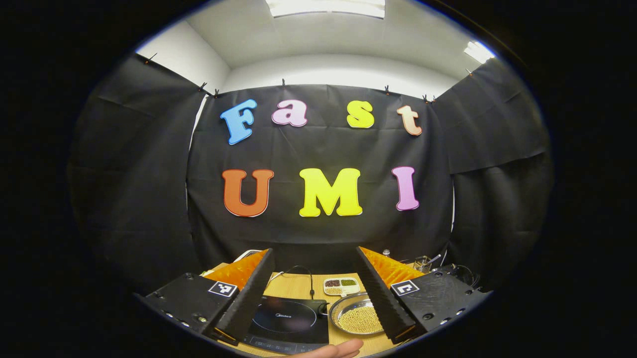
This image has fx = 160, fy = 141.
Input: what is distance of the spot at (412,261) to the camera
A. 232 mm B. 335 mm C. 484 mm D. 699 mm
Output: D
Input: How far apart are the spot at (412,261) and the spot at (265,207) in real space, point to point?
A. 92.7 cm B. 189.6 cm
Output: A
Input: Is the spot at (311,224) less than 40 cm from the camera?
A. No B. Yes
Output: A
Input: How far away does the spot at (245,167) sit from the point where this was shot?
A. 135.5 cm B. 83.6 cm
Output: B
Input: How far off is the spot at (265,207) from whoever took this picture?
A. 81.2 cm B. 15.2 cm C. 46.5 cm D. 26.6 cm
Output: A
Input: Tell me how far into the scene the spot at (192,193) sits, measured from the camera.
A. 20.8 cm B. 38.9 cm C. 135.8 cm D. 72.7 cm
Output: D
